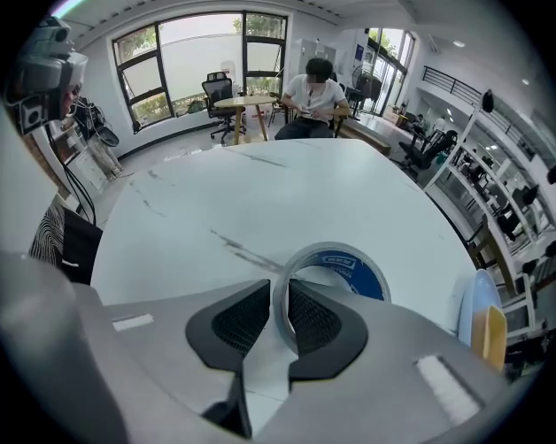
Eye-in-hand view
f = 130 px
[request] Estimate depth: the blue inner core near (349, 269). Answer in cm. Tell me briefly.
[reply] Depth: 11.8 centimetres.
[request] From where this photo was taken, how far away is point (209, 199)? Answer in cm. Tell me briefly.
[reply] It's 18.7 centimetres away.
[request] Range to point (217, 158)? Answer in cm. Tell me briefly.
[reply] Roughly 25.0 centimetres.
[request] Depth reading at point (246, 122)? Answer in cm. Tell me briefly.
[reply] 231.4 centimetres from the camera.
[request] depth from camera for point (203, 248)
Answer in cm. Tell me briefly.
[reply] Around 14.4 centimetres.
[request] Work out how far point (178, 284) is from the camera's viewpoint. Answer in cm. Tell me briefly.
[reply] 11.8 centimetres or so.
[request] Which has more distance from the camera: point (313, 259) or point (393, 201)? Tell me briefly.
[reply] Point (393, 201), I'd say.
